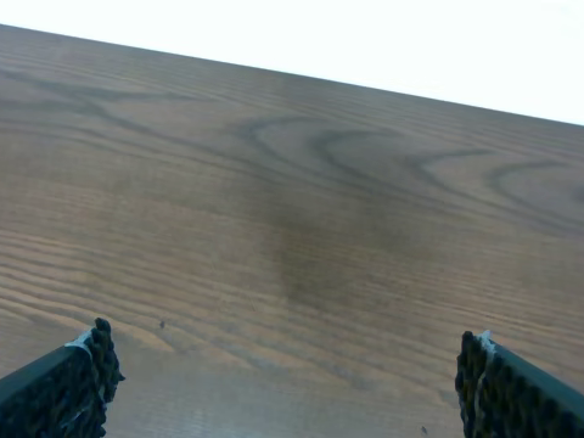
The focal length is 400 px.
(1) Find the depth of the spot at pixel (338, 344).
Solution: ~14.3 inches
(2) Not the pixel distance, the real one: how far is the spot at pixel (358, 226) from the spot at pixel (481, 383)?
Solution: ~12.7 inches
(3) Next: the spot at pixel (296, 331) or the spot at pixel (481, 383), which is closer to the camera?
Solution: The spot at pixel (481, 383)
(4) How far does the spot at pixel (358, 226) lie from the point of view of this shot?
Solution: ~16.3 inches
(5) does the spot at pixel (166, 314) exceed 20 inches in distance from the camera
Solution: No
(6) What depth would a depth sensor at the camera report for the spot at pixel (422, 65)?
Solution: ~17.8 inches
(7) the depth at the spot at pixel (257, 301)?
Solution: ~14.9 inches
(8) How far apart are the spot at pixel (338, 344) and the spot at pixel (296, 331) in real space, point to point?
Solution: ~1.6 inches
